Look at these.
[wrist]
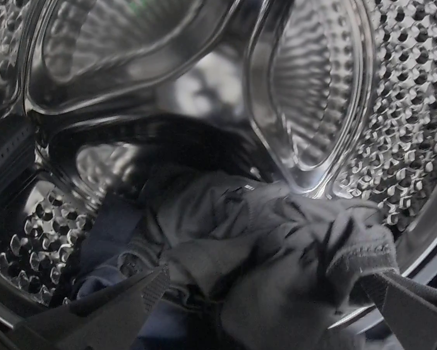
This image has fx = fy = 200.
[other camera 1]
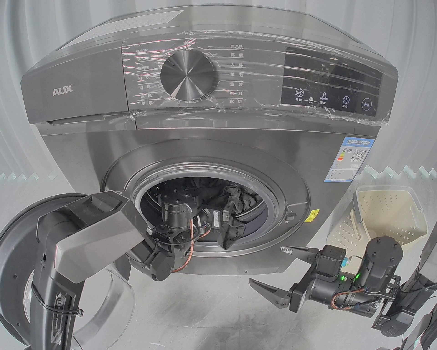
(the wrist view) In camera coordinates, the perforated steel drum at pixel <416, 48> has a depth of 138 millimetres.
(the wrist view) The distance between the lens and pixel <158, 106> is 214 millimetres.
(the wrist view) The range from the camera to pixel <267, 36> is 193 millimetres.
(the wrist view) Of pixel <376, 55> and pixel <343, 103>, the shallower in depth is pixel <376, 55>.
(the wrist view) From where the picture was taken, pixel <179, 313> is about 134 millimetres away.
